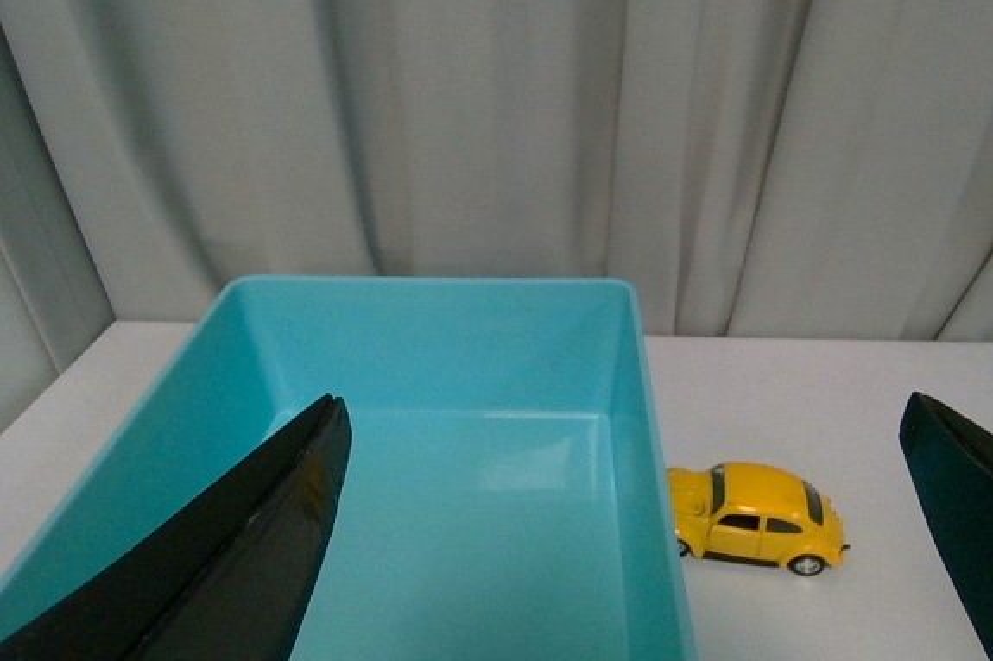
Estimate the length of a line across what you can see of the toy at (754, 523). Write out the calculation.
Actual size: about 4.9 cm
Edges: (749, 562), (764, 466)
Size in pixels = sqrt((764 - 749)^2 + (562 - 466)^2) = 97 px
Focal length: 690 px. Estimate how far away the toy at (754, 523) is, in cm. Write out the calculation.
Distance from the camera = focal length * actual size / size in pixels = 690 * 4.9 / 97 = 34.9 cm
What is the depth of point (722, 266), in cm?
49.6
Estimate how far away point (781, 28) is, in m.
0.409
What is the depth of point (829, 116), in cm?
41.7
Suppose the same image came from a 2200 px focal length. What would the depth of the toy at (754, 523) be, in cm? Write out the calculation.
Distance from the camera = focal length * actual size / size in pixels = 2200 * 4.9 / 97 = 111.1 cm
